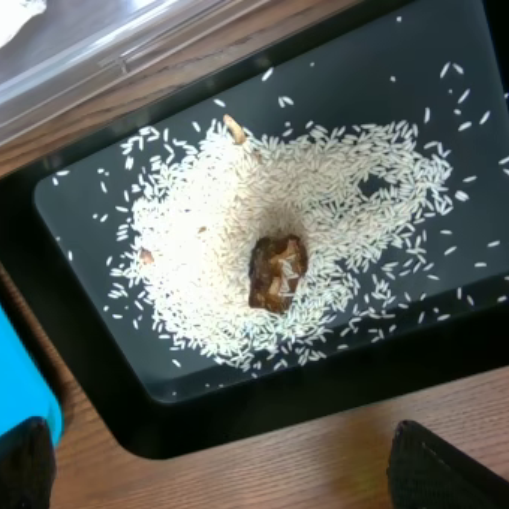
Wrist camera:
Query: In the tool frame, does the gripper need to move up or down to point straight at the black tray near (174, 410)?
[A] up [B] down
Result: [B]
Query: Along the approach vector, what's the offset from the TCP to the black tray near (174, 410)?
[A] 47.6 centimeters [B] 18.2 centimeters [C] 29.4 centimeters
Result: [B]
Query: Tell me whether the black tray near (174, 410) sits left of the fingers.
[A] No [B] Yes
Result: [B]
